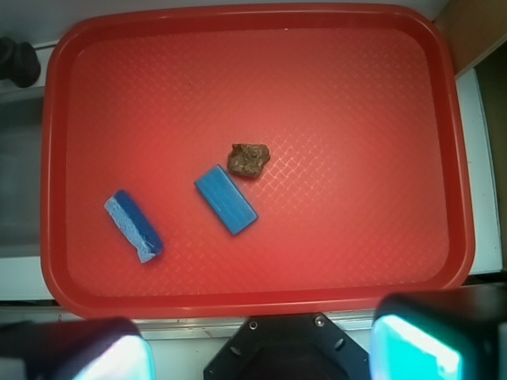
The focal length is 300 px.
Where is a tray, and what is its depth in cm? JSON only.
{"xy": [367, 108], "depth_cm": 28.5}
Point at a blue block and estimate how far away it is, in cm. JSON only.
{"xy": [226, 200], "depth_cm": 26.4}
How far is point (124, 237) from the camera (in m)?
0.27
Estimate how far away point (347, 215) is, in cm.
27.6
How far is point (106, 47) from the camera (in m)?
0.29
